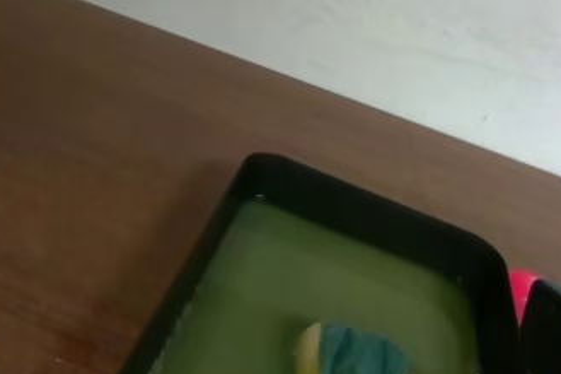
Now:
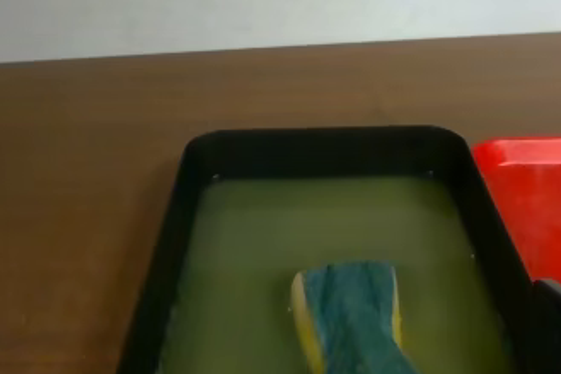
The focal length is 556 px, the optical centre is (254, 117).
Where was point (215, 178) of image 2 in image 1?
[259, 197]
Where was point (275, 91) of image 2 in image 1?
[331, 137]
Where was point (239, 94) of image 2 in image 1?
[297, 126]
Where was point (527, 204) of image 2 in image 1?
hidden
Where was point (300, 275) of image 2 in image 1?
[319, 326]
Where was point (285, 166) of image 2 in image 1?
[326, 214]
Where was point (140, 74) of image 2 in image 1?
[211, 67]
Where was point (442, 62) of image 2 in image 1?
[492, 177]
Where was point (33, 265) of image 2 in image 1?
[65, 207]
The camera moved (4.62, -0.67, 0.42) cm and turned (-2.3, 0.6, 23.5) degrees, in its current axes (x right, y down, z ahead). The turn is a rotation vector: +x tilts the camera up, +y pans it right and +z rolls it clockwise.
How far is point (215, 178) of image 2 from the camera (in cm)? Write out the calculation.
Match in image 1: (259, 197)
Lens distortion: small
Without the rotation = (259, 197) rotated by (2.3, -0.6, -23.5) degrees = (280, 168)
Disparity in x = 280 - 215 = 65 px
Pixels from centre = 280 - 254 = 26 px
Depth = (focal length * move right - pixels from centre * move ahead) / disparity = (556 * 4.62 - 26 * 0.42) / 65 = (2568.72 - 10.92) / 65 = 2557.8 / 65 = 39.4 cm
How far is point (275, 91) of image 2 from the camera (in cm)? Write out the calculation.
Match in image 1: (331, 137)
Lens distortion: small
Without the rotation = (331, 137) rotated by (2.3, -0.6, -23.5) degrees = (322, 84)
Disparity in x = 322 - 275 = 47 px
Pixels from centre = 322 - 254 = 68 px
Depth = (focal length * move right - pixels from centre * move ahead) / disparity = (556 * 4.62 - 68 * 0.42) / 47 = (2568.72 - 28.56) / 47 = 2540.16 / 47 = 54.0 cm
